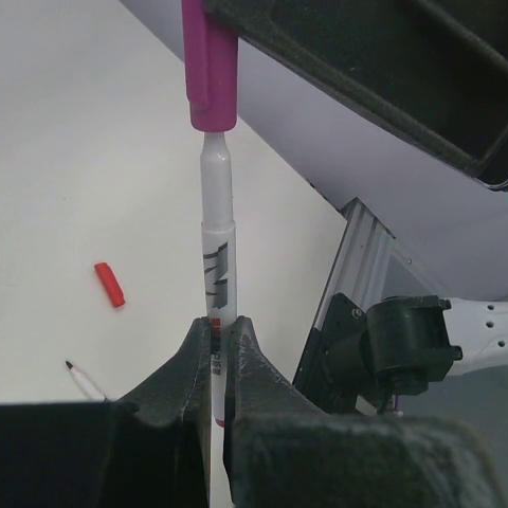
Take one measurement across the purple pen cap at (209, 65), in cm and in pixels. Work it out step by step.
True size: about 1.1 cm
Edges: (185, 66), (236, 64)
Size in pixels = sqrt((236 - 185)^2 + (66 - 64)^2) = 51 px
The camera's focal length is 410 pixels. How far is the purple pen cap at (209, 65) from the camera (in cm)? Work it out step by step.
Depth = focal length * true size / size in pixels = 410 * 1.1 / 51 = 8.8 cm
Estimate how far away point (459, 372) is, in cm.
36.9
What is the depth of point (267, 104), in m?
0.611
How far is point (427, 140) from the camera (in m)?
0.101
